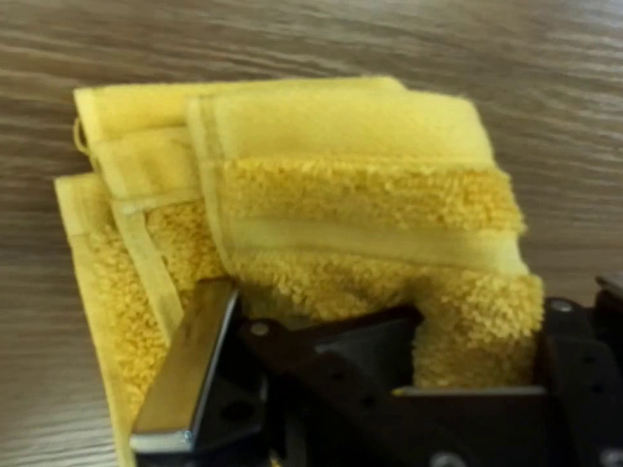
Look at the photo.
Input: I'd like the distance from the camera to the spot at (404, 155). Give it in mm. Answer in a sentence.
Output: Relative to the camera, the spot at (404, 155) sits at a depth of 121 mm.
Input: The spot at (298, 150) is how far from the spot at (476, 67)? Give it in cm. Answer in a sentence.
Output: From the spot at (476, 67) to the spot at (298, 150) it is 7.5 cm.
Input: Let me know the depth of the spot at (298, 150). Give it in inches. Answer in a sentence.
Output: The distance between the lens and the spot at (298, 150) is 4.9 in.
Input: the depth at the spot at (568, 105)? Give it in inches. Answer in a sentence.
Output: Along the camera's viewing axis, the spot at (568, 105) is 6.7 in out.
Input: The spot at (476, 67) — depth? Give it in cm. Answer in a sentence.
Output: The camera sees the spot at (476, 67) at a depth of 15.7 cm.
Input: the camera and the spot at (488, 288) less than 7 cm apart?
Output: No
